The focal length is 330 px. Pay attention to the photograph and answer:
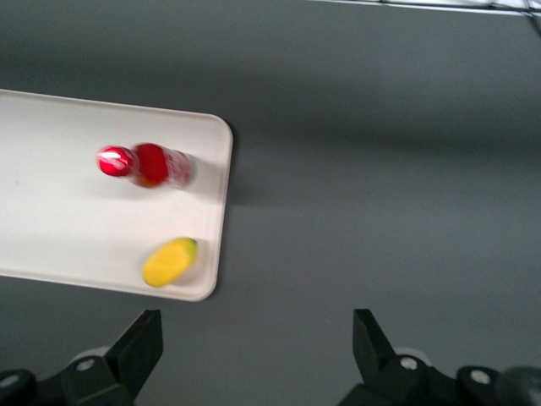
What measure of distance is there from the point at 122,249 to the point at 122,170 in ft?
0.723

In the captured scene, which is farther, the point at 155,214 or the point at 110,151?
the point at 155,214

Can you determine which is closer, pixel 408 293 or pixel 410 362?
pixel 410 362

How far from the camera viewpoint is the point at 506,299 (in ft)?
1.552

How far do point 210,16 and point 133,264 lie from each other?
0.373m

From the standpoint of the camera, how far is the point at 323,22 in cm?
45.7

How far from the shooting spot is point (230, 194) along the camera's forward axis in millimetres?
470

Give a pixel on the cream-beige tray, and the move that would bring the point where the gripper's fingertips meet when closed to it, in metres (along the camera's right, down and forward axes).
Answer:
(51, 220), offset (-0.318, -0.028, 0.319)

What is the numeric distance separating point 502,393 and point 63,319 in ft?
1.841

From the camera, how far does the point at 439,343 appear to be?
18.78 inches

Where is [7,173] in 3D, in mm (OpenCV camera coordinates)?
(-391, -43, 472)

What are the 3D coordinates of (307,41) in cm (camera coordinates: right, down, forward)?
(4.6, -23.0, 45.8)

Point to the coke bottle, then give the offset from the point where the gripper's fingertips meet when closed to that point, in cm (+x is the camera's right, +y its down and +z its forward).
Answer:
(146, 164), offset (-11.9, -9.2, 17.1)

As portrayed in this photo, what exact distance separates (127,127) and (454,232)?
49.6 centimetres

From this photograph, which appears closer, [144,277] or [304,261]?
[144,277]

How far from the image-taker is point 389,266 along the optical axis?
1.549ft

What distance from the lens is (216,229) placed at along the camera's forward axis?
0.471m

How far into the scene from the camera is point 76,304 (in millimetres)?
481

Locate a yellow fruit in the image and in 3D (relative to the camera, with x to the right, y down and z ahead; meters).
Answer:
(169,261), at (-0.138, 0.077, 0.429)

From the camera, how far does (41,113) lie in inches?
18.38
